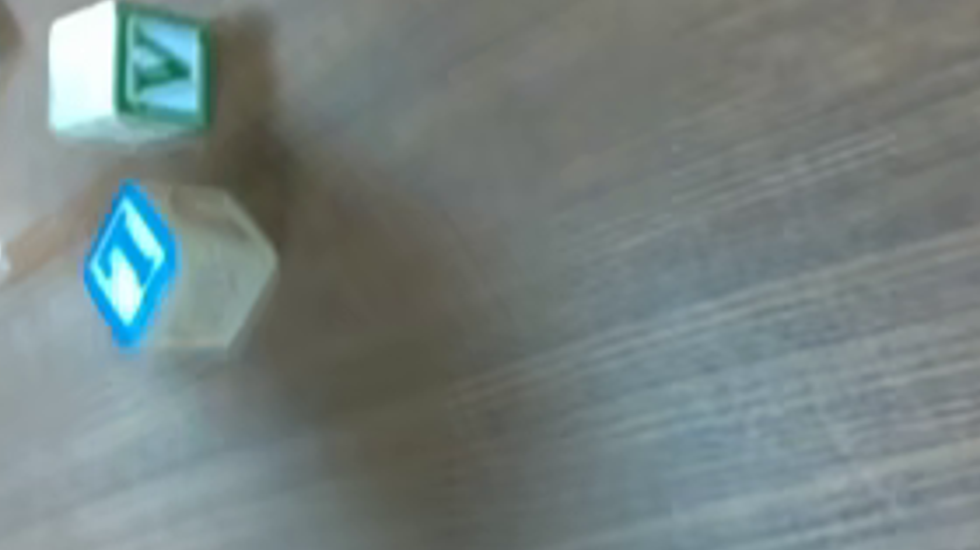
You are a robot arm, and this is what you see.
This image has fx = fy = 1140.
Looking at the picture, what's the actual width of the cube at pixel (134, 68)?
41 millimetres.
